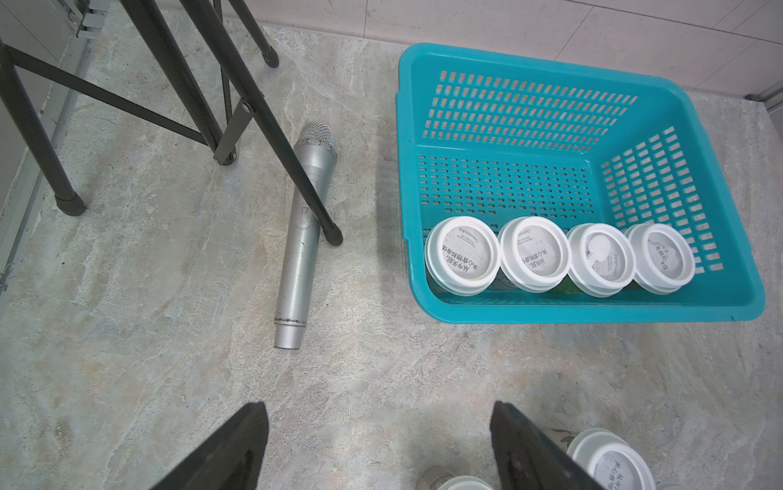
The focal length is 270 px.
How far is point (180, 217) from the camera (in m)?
0.30
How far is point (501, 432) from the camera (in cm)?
8.4
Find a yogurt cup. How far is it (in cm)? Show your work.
Pixel: (461, 246)
Edges: (462, 216), (462, 295)
Size in the image = 295 - 216 = 79 px
Physical size ≈ 7.0 cm
Distance from the camera = focal length × physical size / size in the image = 270 × 7.0 / 79 = 23.9 cm
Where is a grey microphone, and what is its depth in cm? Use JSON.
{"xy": [316, 147], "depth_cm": 29.4}
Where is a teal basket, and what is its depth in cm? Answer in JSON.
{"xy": [526, 136], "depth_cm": 36.7}
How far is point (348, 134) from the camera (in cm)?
35.8
